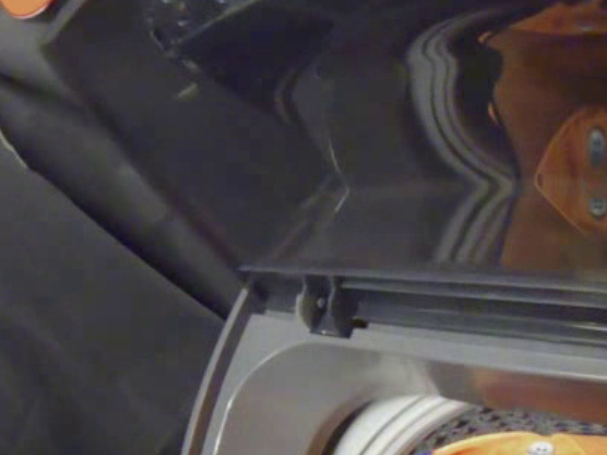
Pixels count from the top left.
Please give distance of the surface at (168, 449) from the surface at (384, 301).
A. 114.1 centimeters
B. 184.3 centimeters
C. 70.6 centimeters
A
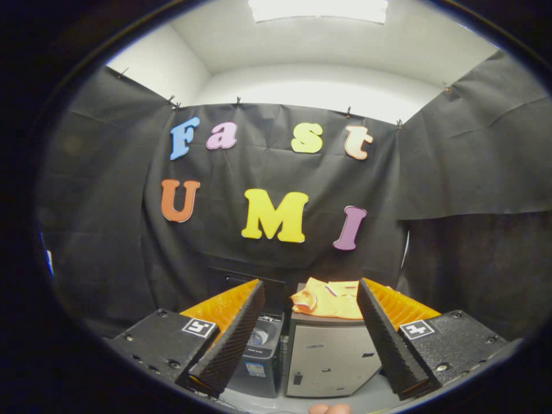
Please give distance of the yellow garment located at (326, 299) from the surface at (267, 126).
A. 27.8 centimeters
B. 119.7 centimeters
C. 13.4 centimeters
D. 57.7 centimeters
B
